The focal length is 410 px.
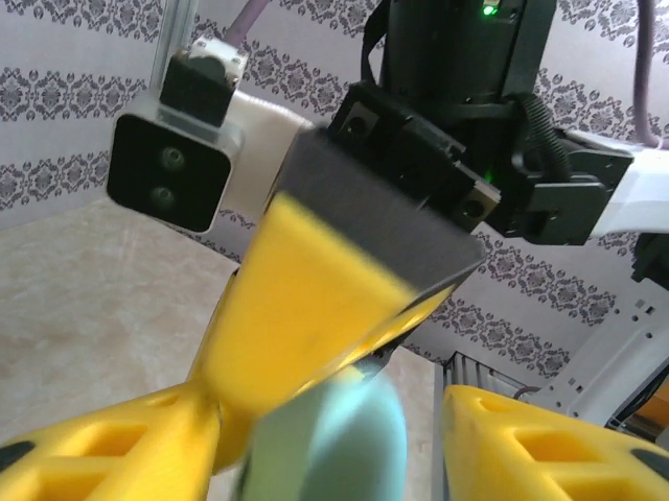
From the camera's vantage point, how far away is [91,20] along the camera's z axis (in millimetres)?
587

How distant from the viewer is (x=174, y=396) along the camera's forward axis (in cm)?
8.0

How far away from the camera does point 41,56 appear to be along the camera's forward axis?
0.543m

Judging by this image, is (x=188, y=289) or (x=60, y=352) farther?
(x=188, y=289)

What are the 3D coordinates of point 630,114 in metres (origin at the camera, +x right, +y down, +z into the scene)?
(0.458, -0.211, 0.613)

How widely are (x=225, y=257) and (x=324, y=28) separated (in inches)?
17.34

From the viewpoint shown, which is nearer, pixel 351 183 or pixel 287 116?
pixel 351 183

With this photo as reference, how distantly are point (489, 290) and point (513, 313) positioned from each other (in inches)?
2.50

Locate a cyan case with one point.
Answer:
(335,438)

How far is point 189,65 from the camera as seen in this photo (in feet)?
0.453

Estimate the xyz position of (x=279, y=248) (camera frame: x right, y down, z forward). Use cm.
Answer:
(-0.9, -0.1, 8.0)

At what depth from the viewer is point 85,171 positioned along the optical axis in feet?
2.339

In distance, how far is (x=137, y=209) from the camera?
6.21 inches

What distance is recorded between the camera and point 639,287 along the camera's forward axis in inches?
15.29

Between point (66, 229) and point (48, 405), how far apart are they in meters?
0.356

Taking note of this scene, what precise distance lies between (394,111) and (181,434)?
106 mm

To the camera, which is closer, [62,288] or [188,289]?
[62,288]

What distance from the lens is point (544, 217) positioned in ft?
0.686
